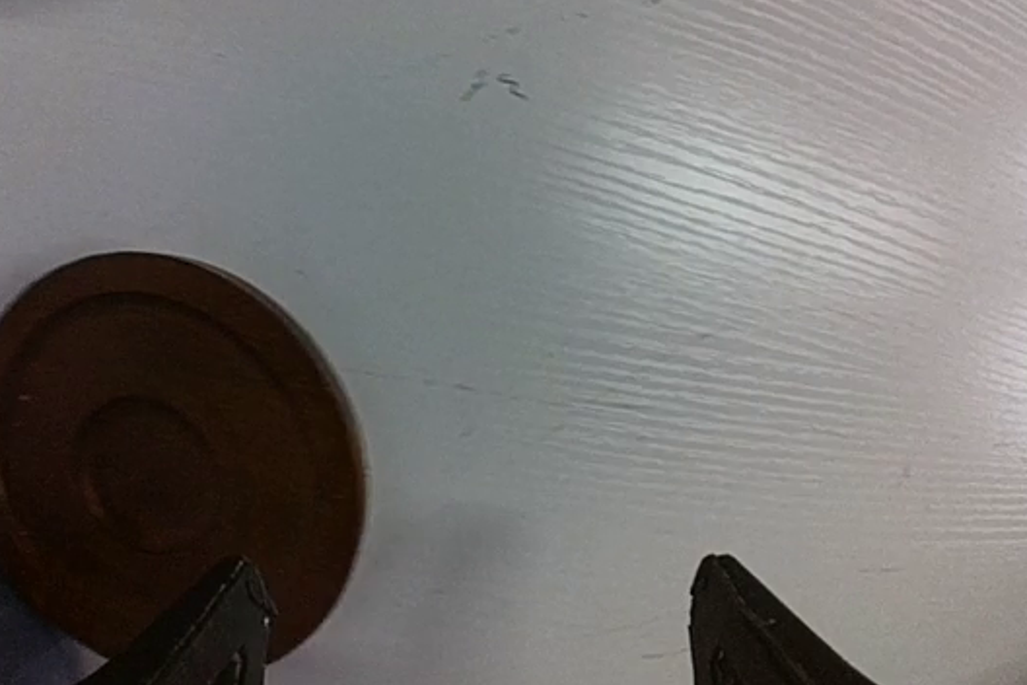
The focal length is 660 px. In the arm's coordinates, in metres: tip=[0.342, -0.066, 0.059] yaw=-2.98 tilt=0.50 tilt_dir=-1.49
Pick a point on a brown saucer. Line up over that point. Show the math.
Brown saucer: pixel (162, 429)
Where the gripper would land: (472, 486)
Error right in the image ≈ -0.074 m
Error up in the image ≈ 0.014 m
Image right, in the arm's axes = (cos(yaw), sin(yaw)) = (cos(-2.98), sin(-2.98)) = (-0.987, -0.161)
Image up, in the arm's axes = (-sin(yaw), cos(yaw)) = (0.161, -0.987)
Move = error right * image right + error up * image up = -0.074 * (-0.987, -0.161) + 0.014 * (0.161, -0.987) = (0.075, -0.002) m
Target = tip + move = (0.342, -0.066) + (0.075, -0.002) = (0.417, -0.068) m
Length of the move = sqrt(0.075^2 + (-0.002)^2) = 0.075 m
Lined up already (within 0.02 m)? 0.075 >= 0.02, so no
